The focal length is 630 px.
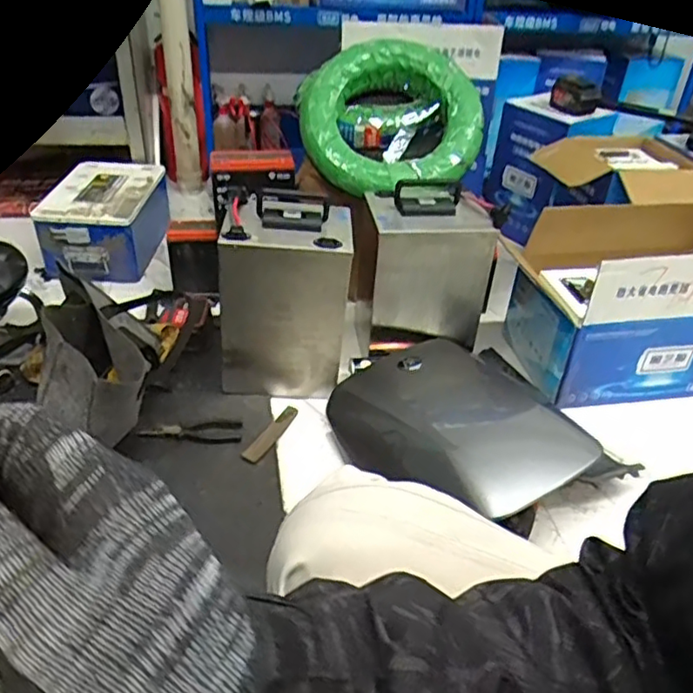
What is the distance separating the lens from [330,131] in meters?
1.193

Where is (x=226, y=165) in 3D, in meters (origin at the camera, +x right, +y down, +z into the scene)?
(-0.240, -0.362, 1.254)

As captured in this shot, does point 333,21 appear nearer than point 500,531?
No

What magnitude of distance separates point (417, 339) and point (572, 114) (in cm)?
65.1

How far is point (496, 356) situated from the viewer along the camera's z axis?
4.220 ft

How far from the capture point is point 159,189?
5.323 feet

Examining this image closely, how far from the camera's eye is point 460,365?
1.145 metres

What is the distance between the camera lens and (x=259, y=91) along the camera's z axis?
182.0 centimetres

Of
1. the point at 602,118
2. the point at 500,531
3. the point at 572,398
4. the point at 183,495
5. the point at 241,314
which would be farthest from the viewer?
the point at 602,118

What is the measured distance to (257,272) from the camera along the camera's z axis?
1032mm

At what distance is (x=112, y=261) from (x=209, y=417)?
1.655 ft

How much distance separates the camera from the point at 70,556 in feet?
0.648

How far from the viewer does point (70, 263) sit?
141.2cm

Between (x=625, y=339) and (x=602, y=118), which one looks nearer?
(x=625, y=339)

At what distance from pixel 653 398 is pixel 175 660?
1.243 metres

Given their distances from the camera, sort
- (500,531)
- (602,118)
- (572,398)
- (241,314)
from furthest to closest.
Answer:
1. (602,118)
2. (572,398)
3. (241,314)
4. (500,531)

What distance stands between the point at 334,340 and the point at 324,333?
26 millimetres

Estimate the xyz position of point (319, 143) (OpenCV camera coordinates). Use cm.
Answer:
(-5.0, -38.6, 118.9)

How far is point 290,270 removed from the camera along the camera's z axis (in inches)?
40.29

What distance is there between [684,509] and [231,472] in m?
0.828

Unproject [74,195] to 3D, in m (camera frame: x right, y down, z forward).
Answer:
(-0.632, -0.351, 1.453)

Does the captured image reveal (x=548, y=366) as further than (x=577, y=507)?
Yes

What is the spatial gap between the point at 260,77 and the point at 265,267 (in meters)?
0.986
